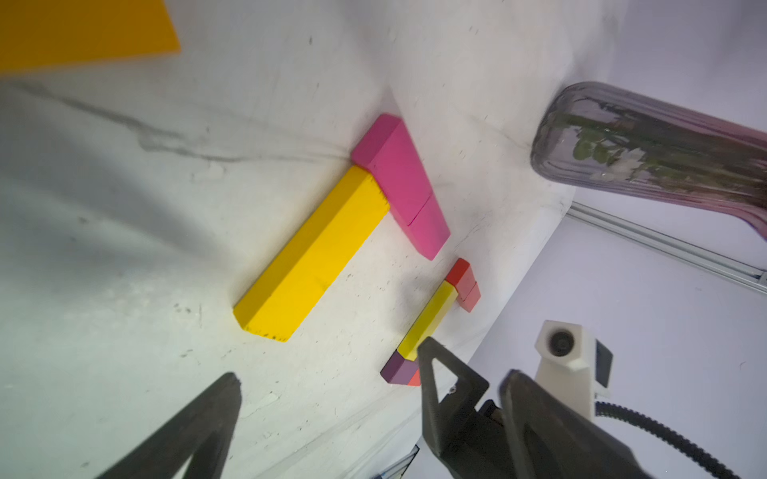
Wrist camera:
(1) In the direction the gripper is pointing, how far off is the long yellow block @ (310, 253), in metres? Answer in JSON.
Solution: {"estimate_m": 0.049}
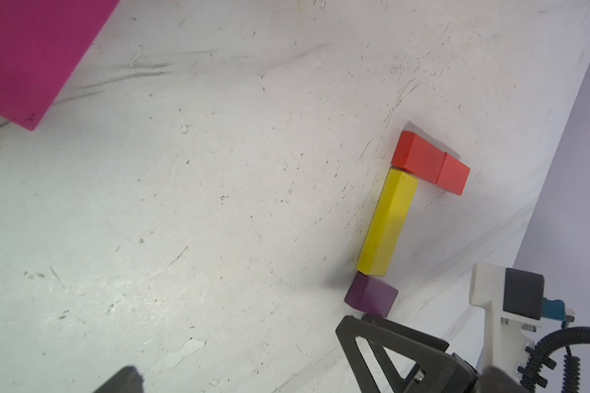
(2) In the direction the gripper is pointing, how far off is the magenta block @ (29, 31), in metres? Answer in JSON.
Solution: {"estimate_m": 0.066}
